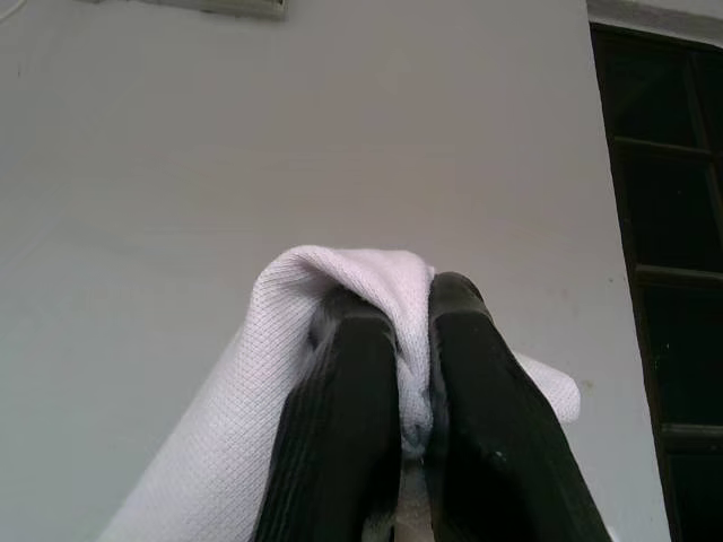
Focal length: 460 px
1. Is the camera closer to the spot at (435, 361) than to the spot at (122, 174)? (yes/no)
yes
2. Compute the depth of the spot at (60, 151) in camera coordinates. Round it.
Estimated at 85 cm.
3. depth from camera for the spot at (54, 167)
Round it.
84 cm from the camera.
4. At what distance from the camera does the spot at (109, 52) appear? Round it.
That's 90 cm.
